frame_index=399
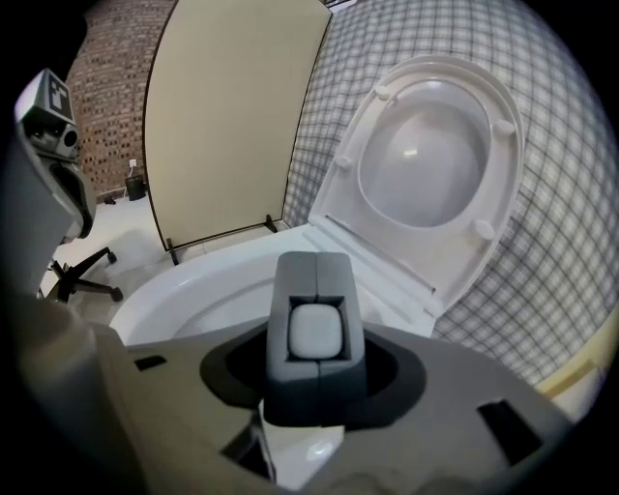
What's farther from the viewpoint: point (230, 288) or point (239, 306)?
Point (239, 306) is the farther one.
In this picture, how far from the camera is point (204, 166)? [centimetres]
61.5 centimeters.
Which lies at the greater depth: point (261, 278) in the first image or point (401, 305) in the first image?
Probably point (261, 278) in the first image.
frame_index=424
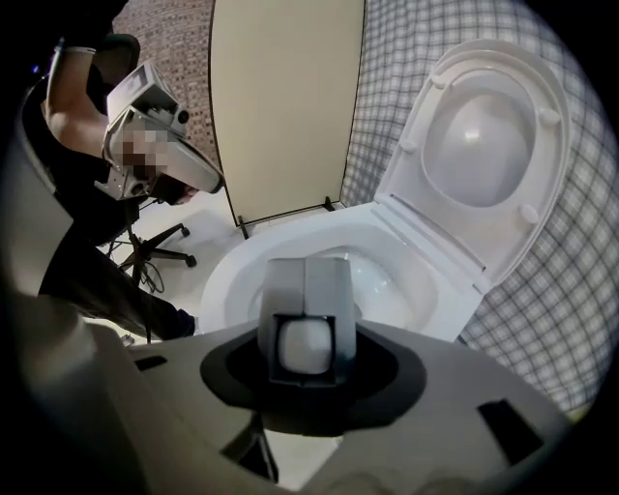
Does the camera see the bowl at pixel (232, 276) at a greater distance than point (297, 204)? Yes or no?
no
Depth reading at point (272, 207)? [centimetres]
Roughly 100.2 centimeters from the viewpoint.
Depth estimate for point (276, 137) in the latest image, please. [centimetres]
Roughly 72.1 centimeters.
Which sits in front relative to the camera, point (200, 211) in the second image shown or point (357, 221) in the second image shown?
Point (357, 221) in the second image shown is closer to the camera.
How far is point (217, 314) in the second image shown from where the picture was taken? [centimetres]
Looks like 16.7 centimeters.
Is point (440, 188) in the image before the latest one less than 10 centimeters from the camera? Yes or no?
no
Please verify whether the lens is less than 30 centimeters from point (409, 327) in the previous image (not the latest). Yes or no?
yes
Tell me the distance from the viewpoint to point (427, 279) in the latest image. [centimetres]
24.5 centimeters, roughly.
